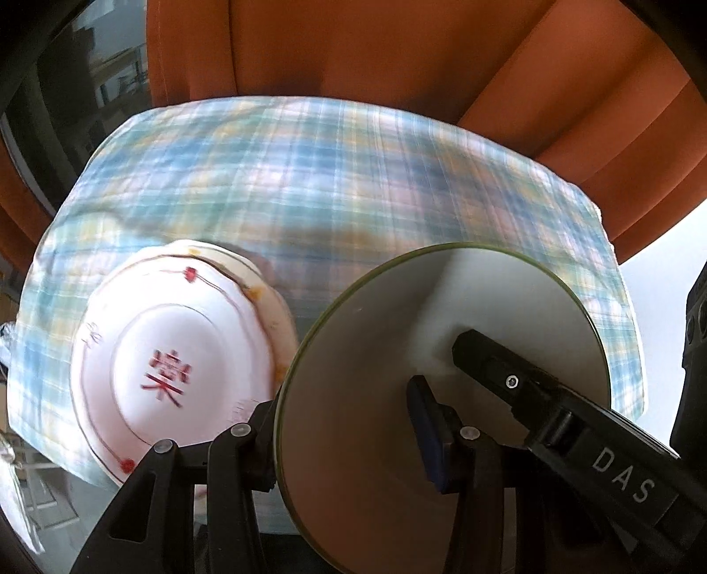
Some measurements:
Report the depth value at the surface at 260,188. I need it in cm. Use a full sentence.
Along the camera's viewing axis, the surface at 260,188 is 26.9 centimetres out.
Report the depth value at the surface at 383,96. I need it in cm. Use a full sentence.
Along the camera's viewing axis, the surface at 383,96 is 37.7 centimetres out.
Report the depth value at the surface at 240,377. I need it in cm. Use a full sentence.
Along the camera's viewing axis, the surface at 240,377 is 16.2 centimetres out.
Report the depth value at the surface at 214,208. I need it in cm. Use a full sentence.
Along the camera's viewing axis, the surface at 214,208 is 24.7 centimetres out.
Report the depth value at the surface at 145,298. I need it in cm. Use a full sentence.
Along the camera's viewing axis, the surface at 145,298 is 16.4 centimetres out.
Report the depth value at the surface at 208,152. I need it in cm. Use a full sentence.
Along the camera's viewing axis, the surface at 208,152 is 27.7 centimetres out.
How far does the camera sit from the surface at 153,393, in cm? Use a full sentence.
From where the picture was taken, the surface at 153,393 is about 15.3 centimetres away.
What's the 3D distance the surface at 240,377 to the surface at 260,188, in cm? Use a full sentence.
Going straight from the surface at 240,377 to the surface at 260,188 covers 21.1 centimetres.
